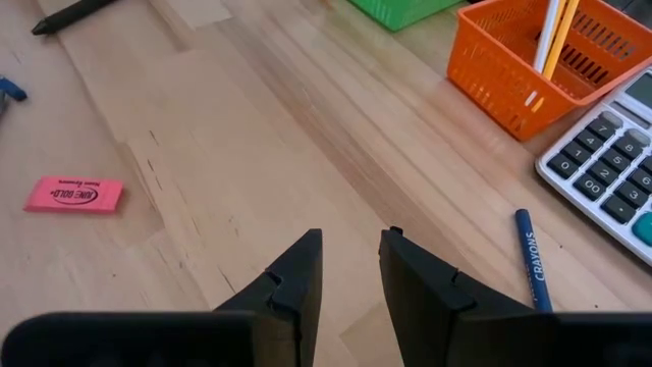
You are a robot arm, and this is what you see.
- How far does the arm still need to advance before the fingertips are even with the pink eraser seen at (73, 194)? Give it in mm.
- About 77 millimeters.
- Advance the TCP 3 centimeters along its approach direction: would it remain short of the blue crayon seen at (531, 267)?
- Yes.
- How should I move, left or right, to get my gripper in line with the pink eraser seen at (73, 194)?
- Left, no doubt.
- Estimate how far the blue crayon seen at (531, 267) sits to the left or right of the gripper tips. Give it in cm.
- It's 11.8 centimeters right.
